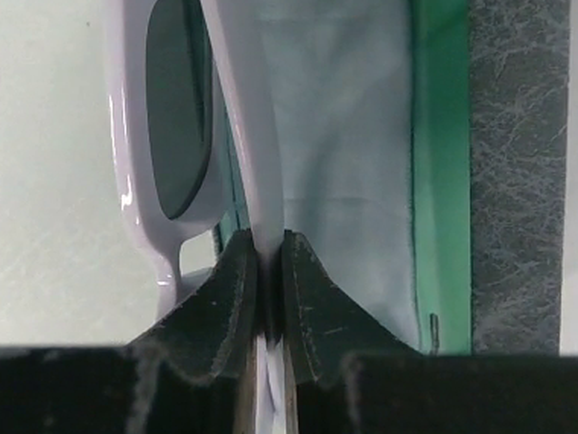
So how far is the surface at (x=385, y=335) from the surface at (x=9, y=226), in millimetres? They're about 156 millimetres apart.
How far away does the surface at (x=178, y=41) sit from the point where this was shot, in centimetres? 12.3 centimetres or so.
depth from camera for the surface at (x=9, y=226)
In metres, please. Approximately 0.198 metres.
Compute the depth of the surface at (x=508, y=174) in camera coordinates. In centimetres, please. It's roughly 10.1 centimetres from the lens.
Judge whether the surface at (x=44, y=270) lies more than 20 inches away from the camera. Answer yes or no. no
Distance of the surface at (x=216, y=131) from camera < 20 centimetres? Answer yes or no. yes
